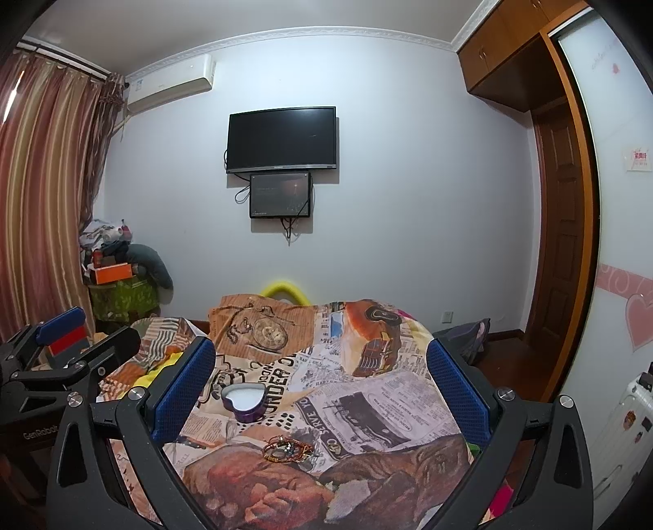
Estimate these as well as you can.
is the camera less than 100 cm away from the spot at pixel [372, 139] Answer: No
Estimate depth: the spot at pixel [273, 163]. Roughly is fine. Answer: 147 cm
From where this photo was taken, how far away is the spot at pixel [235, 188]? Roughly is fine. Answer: 159 cm
